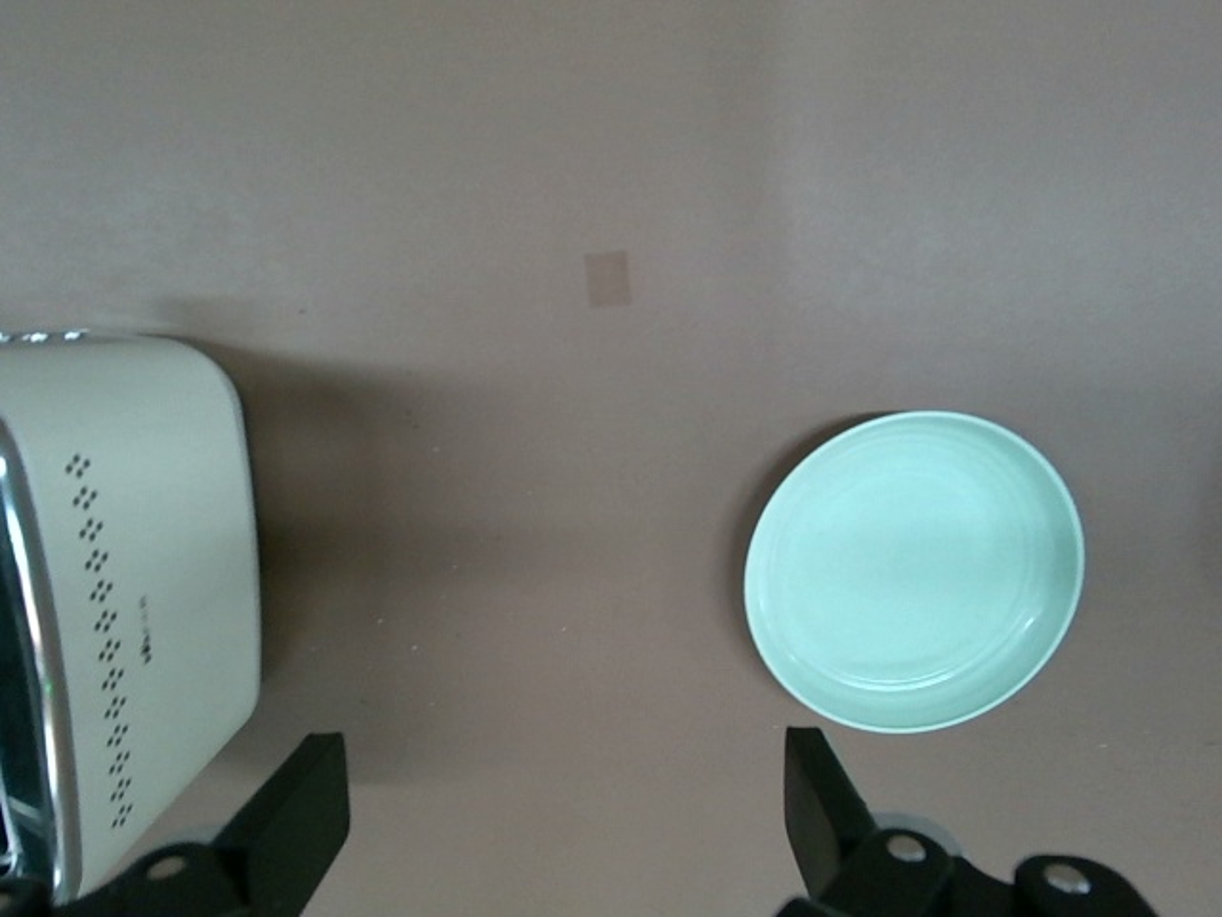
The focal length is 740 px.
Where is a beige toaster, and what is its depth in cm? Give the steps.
Pixel: (134, 574)
Endpoints: (130, 339), (130, 845)
Size in pixels = 845 − 339 = 506 px
Physical size ≈ 24.0 cm
Depth = focal length × physical size ÷ size in pixels = 740 × 24.0 ÷ 506 = 35.1 cm
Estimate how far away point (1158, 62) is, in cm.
39.6
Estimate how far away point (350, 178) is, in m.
0.41
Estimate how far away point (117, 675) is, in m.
0.31
